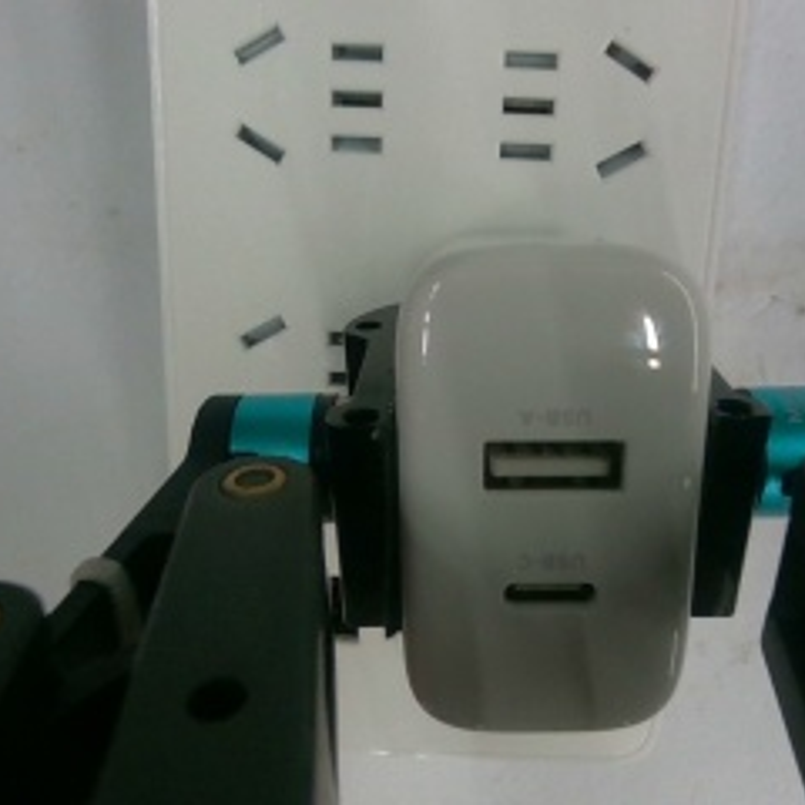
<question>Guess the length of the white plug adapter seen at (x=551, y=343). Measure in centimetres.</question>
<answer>It comes to about 4.9 cm.</answer>
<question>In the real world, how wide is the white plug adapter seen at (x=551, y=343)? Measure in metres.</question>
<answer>0.028 m</answer>
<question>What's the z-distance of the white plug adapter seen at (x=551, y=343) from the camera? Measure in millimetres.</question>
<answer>Roughly 65 mm from the viewpoint.</answer>
